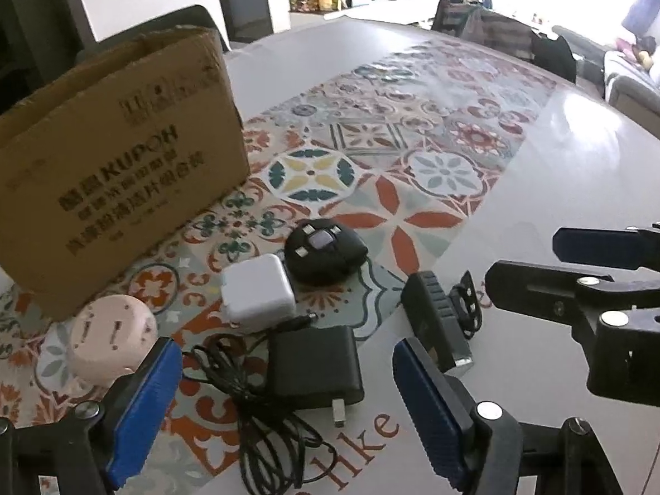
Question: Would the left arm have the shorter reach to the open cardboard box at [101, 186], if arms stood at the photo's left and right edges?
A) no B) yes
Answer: B) yes

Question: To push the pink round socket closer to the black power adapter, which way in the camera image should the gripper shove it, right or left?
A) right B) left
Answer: A) right

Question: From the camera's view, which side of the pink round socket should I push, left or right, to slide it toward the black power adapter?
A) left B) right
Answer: A) left

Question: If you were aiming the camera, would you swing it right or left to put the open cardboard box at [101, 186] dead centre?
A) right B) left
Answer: B) left

